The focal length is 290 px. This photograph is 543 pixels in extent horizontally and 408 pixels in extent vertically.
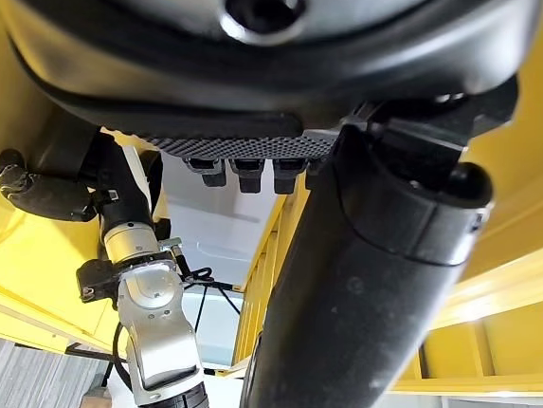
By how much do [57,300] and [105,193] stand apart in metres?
0.237

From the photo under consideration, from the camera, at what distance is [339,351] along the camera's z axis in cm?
7.5

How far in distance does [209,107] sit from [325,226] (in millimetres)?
37

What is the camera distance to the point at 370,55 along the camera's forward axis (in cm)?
4.9

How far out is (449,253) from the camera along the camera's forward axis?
0.061m

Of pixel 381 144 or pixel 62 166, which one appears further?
pixel 62 166

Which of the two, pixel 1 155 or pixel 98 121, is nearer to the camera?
pixel 98 121

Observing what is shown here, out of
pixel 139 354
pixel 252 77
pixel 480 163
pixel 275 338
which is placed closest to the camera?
pixel 252 77

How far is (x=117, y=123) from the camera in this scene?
0.220 feet

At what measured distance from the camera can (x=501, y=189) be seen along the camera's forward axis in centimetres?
12.4

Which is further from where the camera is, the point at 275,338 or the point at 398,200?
the point at 275,338

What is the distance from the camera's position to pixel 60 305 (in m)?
0.450

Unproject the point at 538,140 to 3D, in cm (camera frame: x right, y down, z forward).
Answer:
(10.8, -2.5, 11.4)

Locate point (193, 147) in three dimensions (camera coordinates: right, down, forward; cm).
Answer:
(-2.4, -1.8, 9.1)

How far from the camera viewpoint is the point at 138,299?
0.953 ft

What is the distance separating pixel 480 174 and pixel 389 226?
0.022 metres

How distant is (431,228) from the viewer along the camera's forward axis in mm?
58

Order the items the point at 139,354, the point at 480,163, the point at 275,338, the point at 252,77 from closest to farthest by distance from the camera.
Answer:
the point at 252,77
the point at 275,338
the point at 480,163
the point at 139,354

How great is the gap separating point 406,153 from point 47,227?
0.458 metres

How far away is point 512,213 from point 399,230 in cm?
9.5

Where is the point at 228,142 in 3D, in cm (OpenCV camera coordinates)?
(-1.3, -1.9, 9.0)

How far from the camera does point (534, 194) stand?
0.115 m
